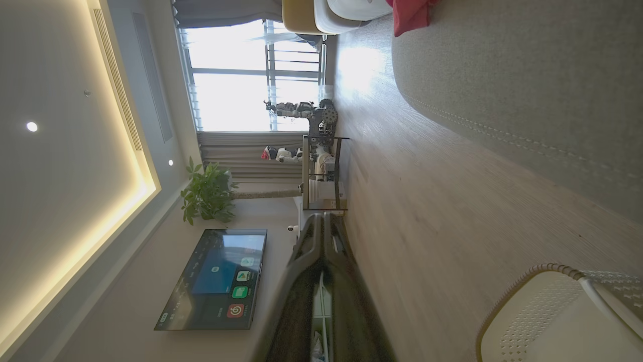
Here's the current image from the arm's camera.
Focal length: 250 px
Give the depth of the wall screen at pixel (215, 279) relative to the camera. A rough figure will do. Don't use digits. Two hundred twenty-four centimetres
How far does the camera sit from the plant at pixel (208, 193)? A rough figure will do. Don't use digits. Three hundred seven centimetres
The plant at pixel (208, 193) to the wall screen at pixel (215, 279), how far? A rough figure will do. Don't use digits. One hundred nineteen centimetres
Please compute the straight-line distance between the shelf at pixel (321, 170) and the clothing at pixel (409, 15). A rough figure will do. Don't use digits. Two hundred sixty-three centimetres
